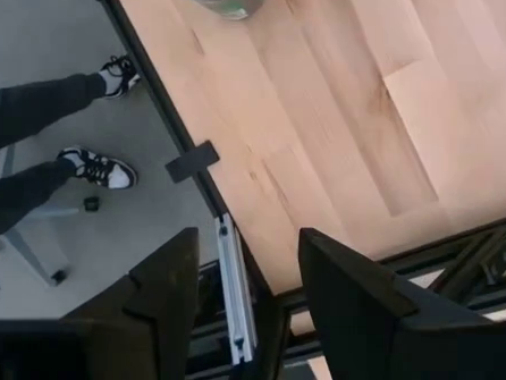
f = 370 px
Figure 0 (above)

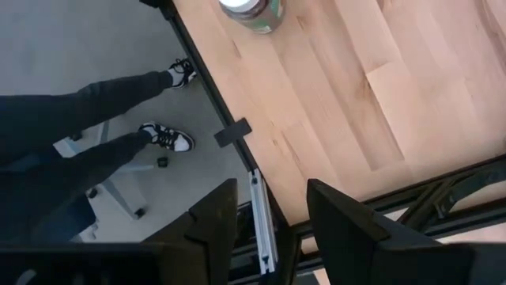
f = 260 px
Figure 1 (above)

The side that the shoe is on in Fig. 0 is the left.
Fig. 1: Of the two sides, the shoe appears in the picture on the left.
